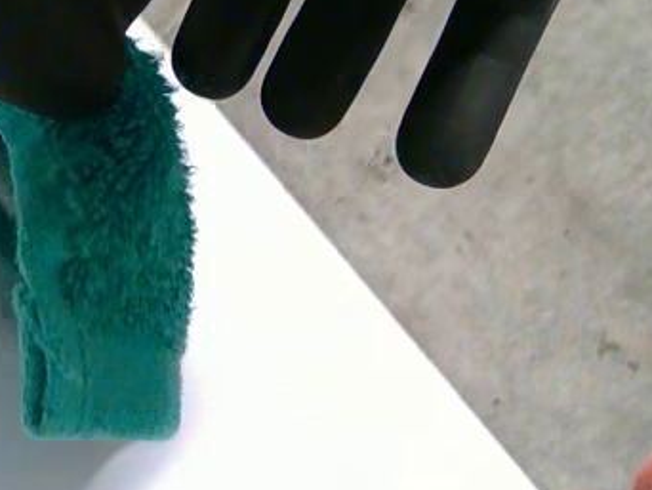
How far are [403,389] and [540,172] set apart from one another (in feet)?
0.60

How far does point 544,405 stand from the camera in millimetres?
592

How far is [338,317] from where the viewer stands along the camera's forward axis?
52.0cm

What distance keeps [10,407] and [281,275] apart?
268 millimetres

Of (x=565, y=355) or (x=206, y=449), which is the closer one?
(x=206, y=449)

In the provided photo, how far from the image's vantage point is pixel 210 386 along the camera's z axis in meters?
0.34

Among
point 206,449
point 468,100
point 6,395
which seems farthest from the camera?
point 206,449

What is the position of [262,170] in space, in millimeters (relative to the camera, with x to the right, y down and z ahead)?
(-52, -60, 603)

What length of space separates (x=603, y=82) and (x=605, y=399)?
22.3 centimetres

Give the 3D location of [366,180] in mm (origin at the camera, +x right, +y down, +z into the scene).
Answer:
(30, -51, 595)

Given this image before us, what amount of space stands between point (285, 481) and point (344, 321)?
194mm

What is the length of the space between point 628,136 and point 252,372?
12.64 inches

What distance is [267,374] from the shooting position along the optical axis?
38.8cm

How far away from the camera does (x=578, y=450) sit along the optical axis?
0.59 m

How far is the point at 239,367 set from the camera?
37.0cm

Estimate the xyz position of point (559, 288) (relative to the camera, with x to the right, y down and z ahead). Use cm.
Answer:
(16.3, 2.9, 57.2)

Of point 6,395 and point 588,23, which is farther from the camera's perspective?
point 588,23

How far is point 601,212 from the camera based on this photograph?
0.55 m

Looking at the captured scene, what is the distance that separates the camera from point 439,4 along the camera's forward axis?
1.831 feet

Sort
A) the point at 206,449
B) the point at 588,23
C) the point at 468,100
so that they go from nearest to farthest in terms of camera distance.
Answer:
the point at 468,100 < the point at 206,449 < the point at 588,23

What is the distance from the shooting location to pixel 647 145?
53.8 centimetres

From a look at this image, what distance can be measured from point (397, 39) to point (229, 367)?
1.030ft

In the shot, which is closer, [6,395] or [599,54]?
[6,395]
